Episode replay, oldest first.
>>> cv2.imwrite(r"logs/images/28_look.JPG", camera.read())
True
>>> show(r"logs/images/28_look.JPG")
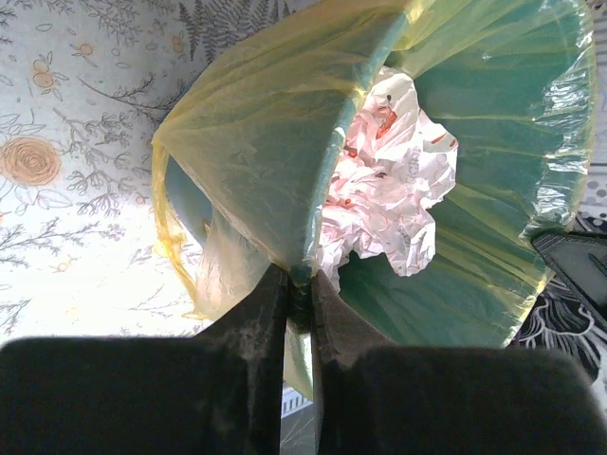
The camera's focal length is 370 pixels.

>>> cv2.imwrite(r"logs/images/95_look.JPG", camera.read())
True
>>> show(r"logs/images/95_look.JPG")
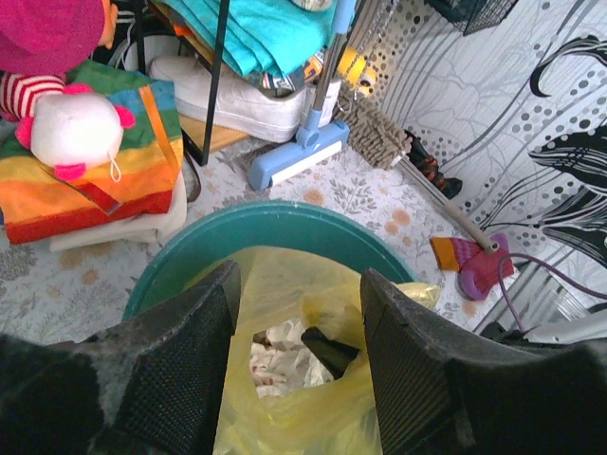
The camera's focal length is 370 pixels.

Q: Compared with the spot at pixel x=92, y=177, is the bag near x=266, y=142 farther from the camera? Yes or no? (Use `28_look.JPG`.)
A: no
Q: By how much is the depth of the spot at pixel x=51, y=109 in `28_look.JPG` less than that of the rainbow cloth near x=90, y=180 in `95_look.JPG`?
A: 24 cm
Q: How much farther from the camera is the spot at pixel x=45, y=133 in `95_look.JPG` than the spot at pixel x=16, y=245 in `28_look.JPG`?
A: 19 cm
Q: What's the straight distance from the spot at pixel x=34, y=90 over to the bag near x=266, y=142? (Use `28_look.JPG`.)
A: 25 cm
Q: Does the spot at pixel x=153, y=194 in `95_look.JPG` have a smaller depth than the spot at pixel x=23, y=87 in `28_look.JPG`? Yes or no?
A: no
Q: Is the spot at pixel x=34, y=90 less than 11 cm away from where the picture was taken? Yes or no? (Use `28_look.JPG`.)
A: no
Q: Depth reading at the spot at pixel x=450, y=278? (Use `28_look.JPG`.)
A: 31 cm
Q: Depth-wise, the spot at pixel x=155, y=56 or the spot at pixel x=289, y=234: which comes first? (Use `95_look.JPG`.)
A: the spot at pixel x=289, y=234
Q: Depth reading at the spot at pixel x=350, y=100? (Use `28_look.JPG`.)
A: 12 cm
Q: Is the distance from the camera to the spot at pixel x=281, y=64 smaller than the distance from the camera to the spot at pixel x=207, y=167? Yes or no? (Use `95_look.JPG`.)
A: yes
